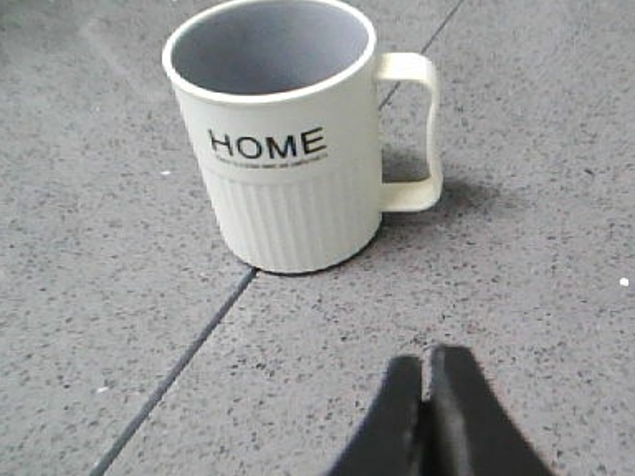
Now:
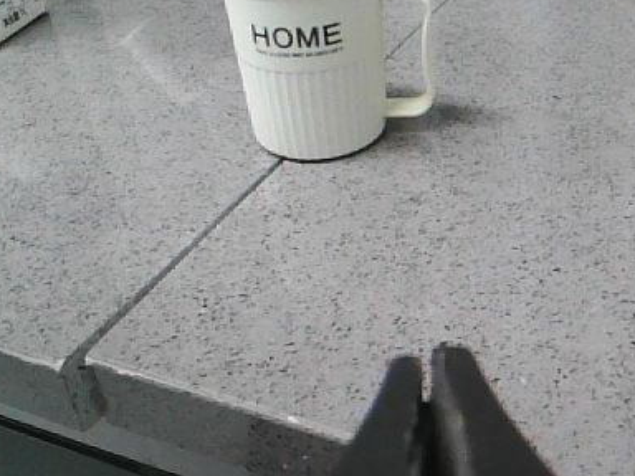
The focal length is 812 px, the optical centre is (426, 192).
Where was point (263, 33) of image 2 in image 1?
[224, 141]
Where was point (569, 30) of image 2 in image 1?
[601, 62]
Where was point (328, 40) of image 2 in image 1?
[307, 148]
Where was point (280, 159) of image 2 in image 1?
[253, 270]
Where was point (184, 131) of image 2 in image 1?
[136, 220]
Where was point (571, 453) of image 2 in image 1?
out of view
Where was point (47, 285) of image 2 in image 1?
out of view
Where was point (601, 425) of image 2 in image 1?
out of view
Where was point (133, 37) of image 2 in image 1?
[79, 65]
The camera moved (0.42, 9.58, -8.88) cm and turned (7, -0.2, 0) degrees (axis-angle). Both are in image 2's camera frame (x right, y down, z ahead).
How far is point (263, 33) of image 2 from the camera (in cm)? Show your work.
Same point in image 1: (224, 141)
Lens distortion: small
With the camera's turn undone = (224, 141) rotated by (-7, 0.2, 0) degrees = (227, 240)
Parallax in y = 240 − 33 = 207 px
Pixels from centre = 240 − 192 = 48 px
Depth = (focal length × move down − pixels from centre × move ahead) ÷ parallax = (812 × 9.58 − 48 × (-8.88)) ÷ 207 = (7778.96 − (-426.24)) ÷ 207 = 8205.2 ÷ 207 = 39.6 cm
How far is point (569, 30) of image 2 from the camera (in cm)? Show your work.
Same point in image 1: (601, 62)
Lens distortion: small
With the camera's turn undone = (601, 62) rotated by (-7, 0.2, 0) degrees = (602, 162)
Parallax in y = 162 − 30 = 132 px
Pixels from centre = 162 − 192 = -30 px
Depth = (focal length × move down − pixels from centre × move ahead) ÷ parallax = (812 × 9.58 − (-30) × (-8.88)) ÷ 132 = (7778.96 − 266.4) ÷ 132 = 7512.56 ÷ 132 = 56.9 cm
